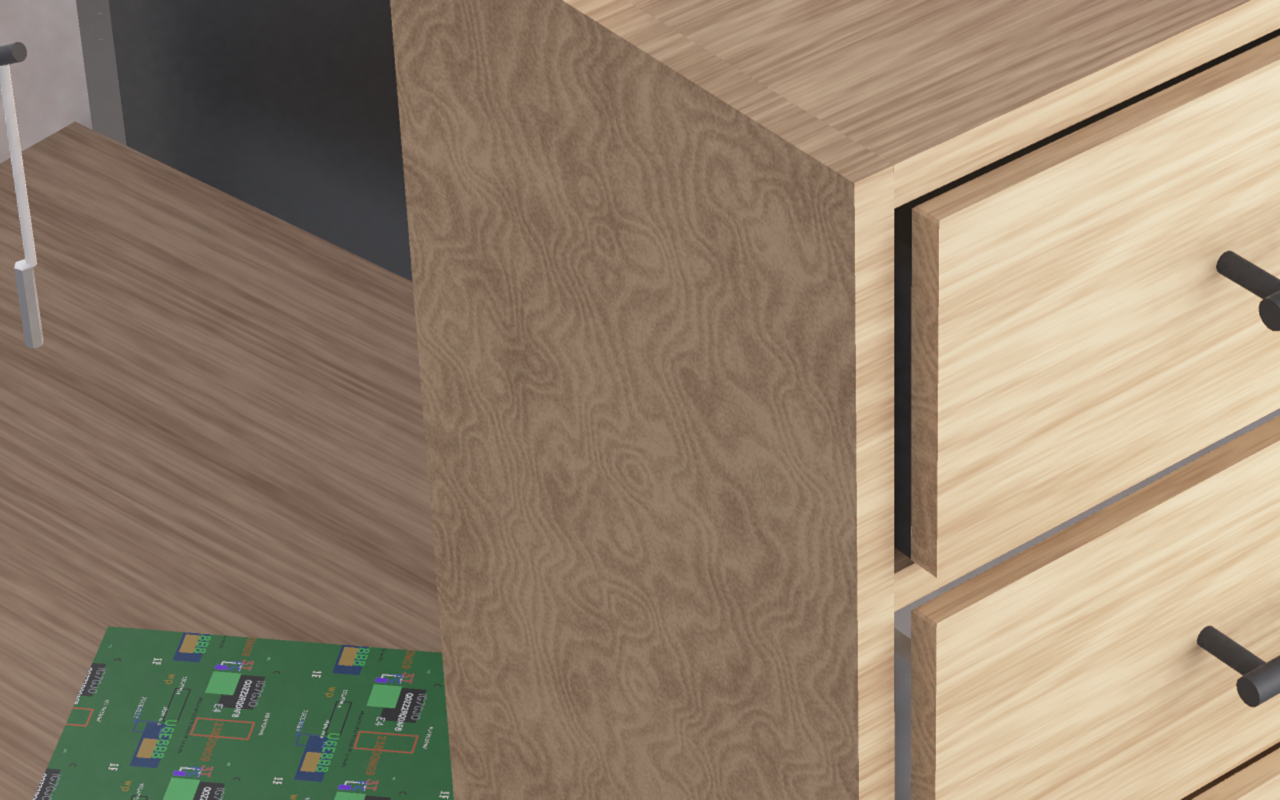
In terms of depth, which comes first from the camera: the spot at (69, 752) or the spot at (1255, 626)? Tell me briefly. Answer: the spot at (1255, 626)
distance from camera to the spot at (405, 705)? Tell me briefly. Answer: Looks like 6.4ft.
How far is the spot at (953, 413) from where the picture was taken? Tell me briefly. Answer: That's 4.1ft.
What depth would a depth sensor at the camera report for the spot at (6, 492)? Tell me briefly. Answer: The camera is 7.0ft from the spot at (6, 492).
